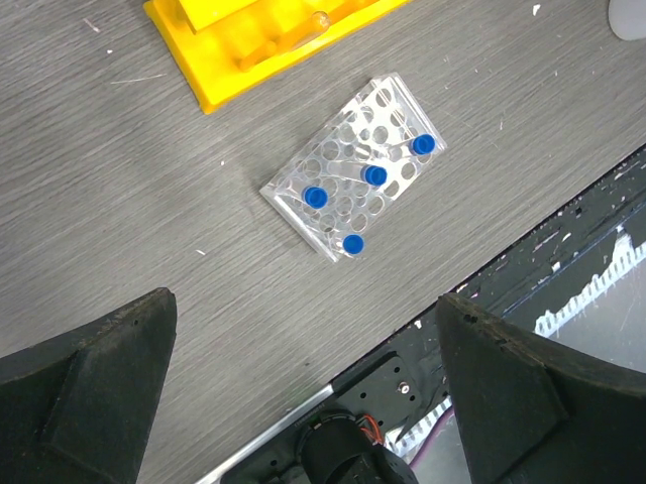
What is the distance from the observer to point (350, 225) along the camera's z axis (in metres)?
0.340

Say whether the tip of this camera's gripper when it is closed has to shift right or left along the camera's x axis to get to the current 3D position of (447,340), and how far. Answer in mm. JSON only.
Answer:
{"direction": "right", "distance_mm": 45}

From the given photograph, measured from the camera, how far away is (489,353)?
10.5 cm

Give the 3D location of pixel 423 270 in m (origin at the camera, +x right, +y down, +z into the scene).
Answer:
(0.095, 0.027, 0.415)

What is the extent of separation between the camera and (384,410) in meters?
0.422

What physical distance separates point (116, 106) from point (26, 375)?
0.260 meters

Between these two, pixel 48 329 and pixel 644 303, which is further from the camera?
pixel 644 303

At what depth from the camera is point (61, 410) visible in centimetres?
7.9

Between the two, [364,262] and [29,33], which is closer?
[29,33]

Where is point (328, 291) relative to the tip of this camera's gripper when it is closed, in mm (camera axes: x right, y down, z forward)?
(11, 25, 233)

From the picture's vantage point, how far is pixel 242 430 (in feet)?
1.243

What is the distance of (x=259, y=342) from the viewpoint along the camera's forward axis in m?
0.367

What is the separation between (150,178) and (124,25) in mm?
101

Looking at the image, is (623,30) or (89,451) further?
(623,30)

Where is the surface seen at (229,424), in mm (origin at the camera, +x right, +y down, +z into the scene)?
(-81, 157, 372)

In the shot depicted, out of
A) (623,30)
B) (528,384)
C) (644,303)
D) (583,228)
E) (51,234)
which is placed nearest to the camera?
(528,384)

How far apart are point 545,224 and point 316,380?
0.287 meters

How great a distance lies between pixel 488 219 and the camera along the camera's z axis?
1.415ft

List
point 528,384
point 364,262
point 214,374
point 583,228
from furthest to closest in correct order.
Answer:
point 583,228 → point 364,262 → point 214,374 → point 528,384

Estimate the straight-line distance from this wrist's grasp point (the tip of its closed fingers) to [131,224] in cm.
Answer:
20.9

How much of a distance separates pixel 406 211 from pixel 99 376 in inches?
12.99

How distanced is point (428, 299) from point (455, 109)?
0.584ft

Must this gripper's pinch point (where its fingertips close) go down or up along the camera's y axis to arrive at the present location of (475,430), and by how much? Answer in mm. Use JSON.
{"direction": "down", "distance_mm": 30}

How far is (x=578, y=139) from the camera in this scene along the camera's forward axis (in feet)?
1.489

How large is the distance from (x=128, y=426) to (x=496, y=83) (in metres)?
0.406

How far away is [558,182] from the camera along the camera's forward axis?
0.456m

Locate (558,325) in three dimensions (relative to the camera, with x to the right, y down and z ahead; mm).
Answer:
(268, 95, 499)
